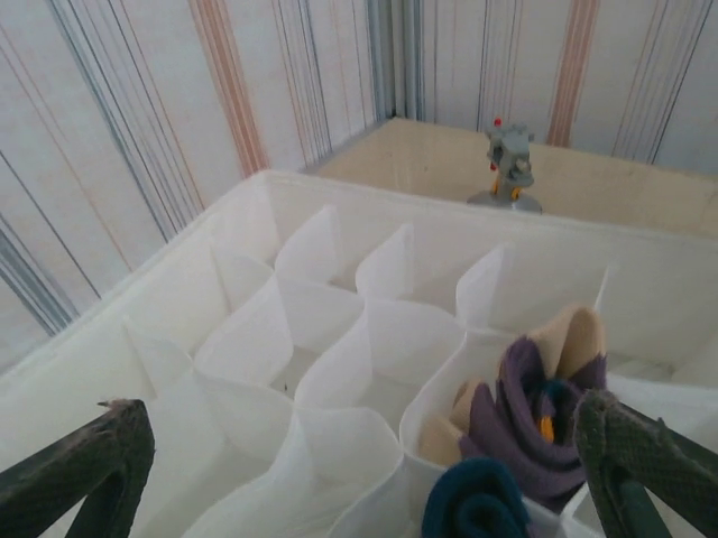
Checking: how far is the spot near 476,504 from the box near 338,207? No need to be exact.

227 mm

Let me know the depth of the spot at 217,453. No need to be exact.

266 mm

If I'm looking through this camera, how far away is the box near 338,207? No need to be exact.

329 mm

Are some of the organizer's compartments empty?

Yes, several of the compartments are empty.

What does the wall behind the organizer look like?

The wall is pale with vertical stripes in orange and grey-blue tones.

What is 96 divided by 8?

96 divided by 8 is 12.

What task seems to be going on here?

Rolled or folded cloth items, which look like socks, seem to be getting sorted into the compartments of an organizer.

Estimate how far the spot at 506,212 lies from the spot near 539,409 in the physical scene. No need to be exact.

128 mm

